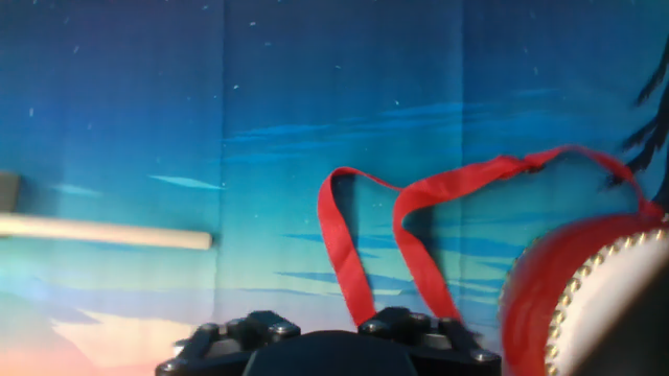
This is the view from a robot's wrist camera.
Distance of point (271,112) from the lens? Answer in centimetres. The camera sees point (271,112) at a depth of 42 cm.
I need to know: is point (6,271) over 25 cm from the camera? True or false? True.
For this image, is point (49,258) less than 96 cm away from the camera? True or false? True.
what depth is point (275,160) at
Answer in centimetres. The scene depth at point (275,160) is 42 cm.
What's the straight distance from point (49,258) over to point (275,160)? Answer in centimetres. The vector from point (49,258) to point (275,160) has a length of 21 cm.
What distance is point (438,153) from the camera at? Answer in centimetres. From the lens, point (438,153) is about 44 cm away.
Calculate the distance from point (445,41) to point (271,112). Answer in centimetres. The distance separating point (445,41) and point (271,112) is roughly 17 cm.
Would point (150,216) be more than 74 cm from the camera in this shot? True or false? False.
